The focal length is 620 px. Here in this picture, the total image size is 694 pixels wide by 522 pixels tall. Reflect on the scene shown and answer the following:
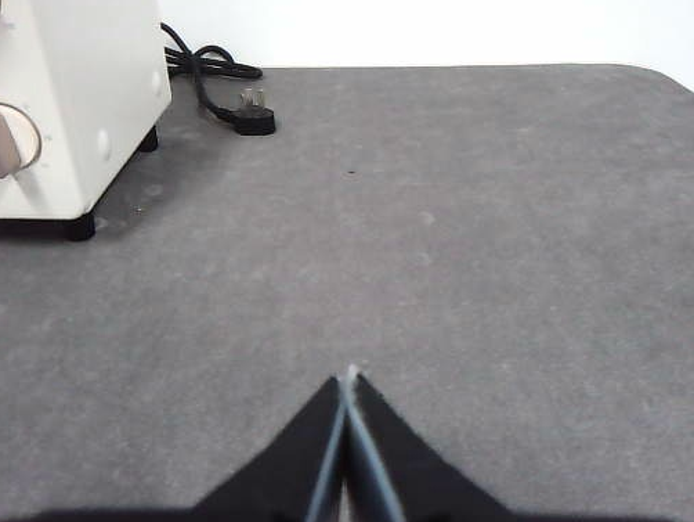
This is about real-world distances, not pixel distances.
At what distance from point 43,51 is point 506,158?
348mm

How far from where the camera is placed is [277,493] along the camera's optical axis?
82 millimetres

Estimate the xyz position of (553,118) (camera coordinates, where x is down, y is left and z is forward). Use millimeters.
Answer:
(-136, -197, 597)

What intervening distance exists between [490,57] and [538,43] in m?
0.056

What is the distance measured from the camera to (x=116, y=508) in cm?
23.9

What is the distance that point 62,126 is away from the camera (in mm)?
340

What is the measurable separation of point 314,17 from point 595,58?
1.087ft

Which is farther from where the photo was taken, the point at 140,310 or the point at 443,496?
the point at 140,310

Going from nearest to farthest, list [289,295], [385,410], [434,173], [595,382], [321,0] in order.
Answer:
[385,410] < [595,382] < [289,295] < [434,173] < [321,0]

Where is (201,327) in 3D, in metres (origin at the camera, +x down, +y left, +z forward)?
(0.035, 0.077, 0.329)

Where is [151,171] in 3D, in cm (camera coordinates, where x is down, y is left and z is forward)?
(-7.0, 15.2, 48.7)

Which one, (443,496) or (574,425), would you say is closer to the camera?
(443,496)

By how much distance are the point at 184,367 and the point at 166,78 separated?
0.296m

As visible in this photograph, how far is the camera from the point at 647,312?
0.346 meters

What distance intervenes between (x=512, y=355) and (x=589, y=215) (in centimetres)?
16.9

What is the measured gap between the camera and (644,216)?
436 mm

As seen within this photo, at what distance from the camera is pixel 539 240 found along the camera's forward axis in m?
0.409

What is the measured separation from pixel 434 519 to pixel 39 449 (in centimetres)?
24.6

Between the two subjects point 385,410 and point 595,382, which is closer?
point 385,410

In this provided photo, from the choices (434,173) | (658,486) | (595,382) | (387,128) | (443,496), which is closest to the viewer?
(443,496)

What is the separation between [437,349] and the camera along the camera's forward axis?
318 mm

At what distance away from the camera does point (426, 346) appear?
319 millimetres

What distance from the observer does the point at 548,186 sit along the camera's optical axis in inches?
18.69
